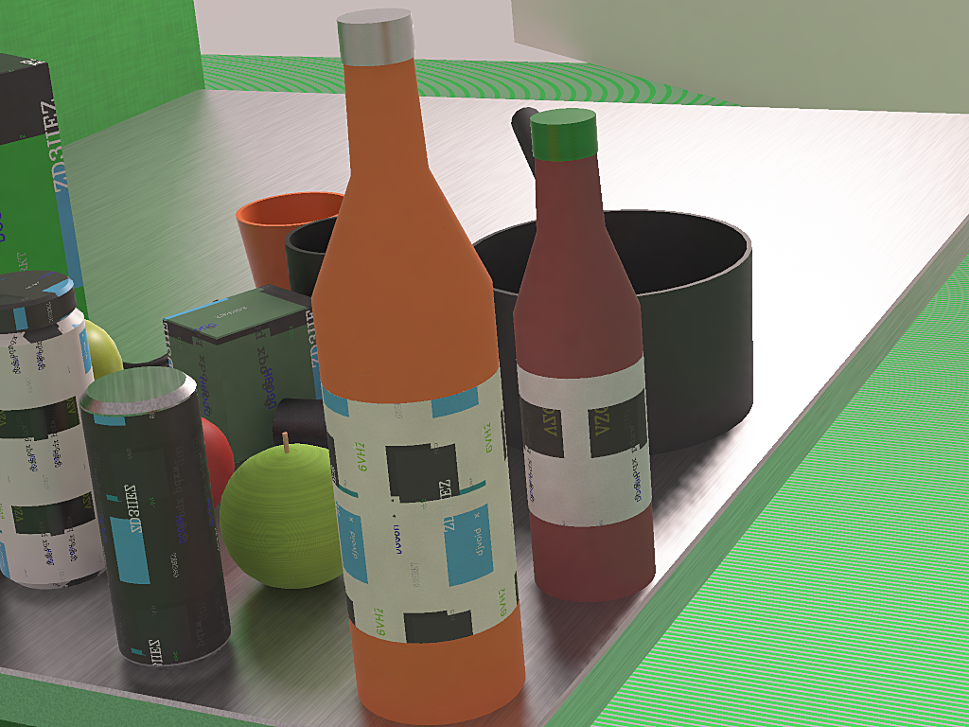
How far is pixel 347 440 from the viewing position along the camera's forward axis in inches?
33.03

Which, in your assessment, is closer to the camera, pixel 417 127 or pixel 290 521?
pixel 417 127

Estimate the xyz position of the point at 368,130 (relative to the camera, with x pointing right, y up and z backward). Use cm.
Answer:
(-4.6, 9.3, -80.6)

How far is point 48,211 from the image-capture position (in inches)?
51.05

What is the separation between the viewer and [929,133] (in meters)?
1.719

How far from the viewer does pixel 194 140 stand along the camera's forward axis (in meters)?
1.914

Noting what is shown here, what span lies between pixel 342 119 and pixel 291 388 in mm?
804

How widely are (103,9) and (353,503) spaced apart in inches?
48.56

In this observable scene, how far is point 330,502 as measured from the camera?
977mm

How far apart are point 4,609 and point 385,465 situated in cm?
28.2

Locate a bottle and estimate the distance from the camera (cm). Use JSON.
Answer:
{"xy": [581, 381], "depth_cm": 92.9}

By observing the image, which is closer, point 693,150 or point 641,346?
point 641,346

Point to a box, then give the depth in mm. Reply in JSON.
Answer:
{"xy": [247, 361], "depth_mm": 1154}

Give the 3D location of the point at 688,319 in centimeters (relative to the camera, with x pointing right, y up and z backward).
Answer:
(11.2, 2.4, -110.7)

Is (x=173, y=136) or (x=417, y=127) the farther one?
(x=173, y=136)

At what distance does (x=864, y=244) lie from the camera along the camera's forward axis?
145.0 cm

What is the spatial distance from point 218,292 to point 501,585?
649 mm

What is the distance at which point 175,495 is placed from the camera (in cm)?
90.9

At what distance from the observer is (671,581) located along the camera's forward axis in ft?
3.263
